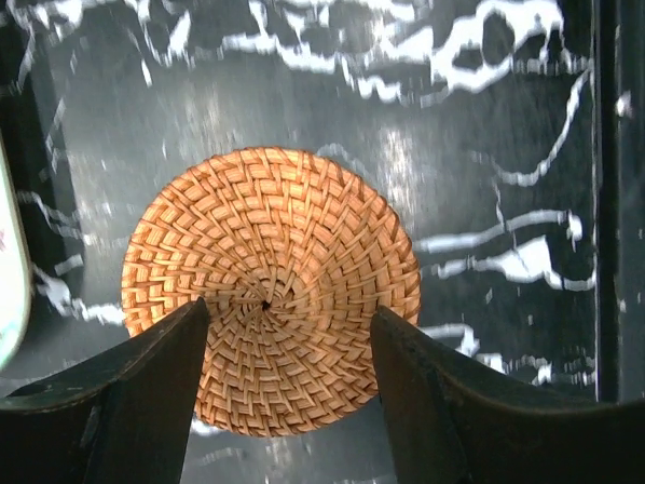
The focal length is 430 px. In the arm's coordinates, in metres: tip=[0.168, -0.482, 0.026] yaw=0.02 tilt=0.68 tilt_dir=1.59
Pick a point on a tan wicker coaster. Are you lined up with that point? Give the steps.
Tan wicker coaster: pixel (293, 251)
Where the gripper would land if it went straight down: (286, 314)
Gap right in the picture: about 0.002 m
Gap up in the picture: about 0.023 m
Picture right, in the arm's axes = (cos(yaw), sin(yaw)) = (cos(0.02), sin(0.02)) = (1.000, 0.020)
Picture up, in the arm's axes = (-sin(yaw), cos(yaw)) = (-0.020, 1.000)
Move = gap right * picture right + gap up * picture up = 0.002 * (1.000, 0.020) + 0.023 * (-0.020, 1.000) = (0.002, 0.023) m
New position = tip + move = (0.168, -0.482) + (0.002, 0.023) = (0.170, -0.459) m
Length of the move = sqrt(0.002^2 + 0.023^2) = 0.023 m
Lined up (within 0.02 m)? 0.023 >= 0.02, so no
